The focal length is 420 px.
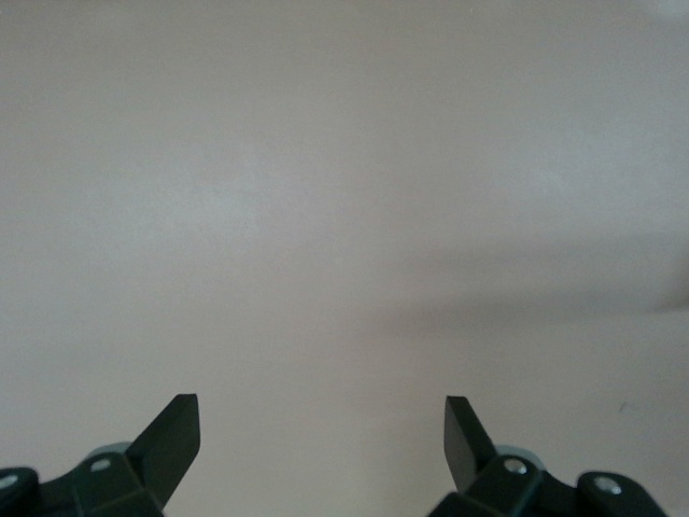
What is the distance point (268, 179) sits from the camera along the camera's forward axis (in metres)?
0.620

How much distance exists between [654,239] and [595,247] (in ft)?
0.286

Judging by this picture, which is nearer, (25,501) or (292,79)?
(25,501)

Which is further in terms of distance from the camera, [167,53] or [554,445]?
[554,445]

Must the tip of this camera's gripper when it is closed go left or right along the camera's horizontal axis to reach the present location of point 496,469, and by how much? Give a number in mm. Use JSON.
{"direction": "right", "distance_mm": 50}

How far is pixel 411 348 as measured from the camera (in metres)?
0.641

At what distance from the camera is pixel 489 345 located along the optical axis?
638 millimetres

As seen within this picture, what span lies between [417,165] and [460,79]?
13.7cm

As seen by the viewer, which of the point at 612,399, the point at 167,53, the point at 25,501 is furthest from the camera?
the point at 612,399

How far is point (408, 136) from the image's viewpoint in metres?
0.610

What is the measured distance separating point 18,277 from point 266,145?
0.436 metres

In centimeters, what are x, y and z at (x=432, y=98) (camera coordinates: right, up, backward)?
(12.3, 23.9, -60.4)

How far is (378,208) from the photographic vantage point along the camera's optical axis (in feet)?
2.038

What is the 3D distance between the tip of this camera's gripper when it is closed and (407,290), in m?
0.479

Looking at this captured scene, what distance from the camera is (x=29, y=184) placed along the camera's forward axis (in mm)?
626

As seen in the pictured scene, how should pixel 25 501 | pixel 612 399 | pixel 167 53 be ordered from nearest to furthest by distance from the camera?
pixel 25 501
pixel 167 53
pixel 612 399

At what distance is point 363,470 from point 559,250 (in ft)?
1.500

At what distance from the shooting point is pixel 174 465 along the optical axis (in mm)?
133

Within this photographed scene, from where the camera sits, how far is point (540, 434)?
65.1cm

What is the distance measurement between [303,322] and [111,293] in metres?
0.300

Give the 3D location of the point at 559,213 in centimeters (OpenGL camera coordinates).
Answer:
(31.5, 7.3, -61.8)

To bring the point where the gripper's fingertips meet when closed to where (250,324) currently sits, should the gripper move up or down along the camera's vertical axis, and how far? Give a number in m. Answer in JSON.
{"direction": "down", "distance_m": 0.032}

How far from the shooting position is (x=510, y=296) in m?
0.631

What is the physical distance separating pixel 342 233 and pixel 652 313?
0.488 metres

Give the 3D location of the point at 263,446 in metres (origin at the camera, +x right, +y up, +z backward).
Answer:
(-0.135, -0.292, -0.661)

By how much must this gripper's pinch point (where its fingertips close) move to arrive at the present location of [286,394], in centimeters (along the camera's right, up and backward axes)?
(-8.5, -14.4, -48.8)
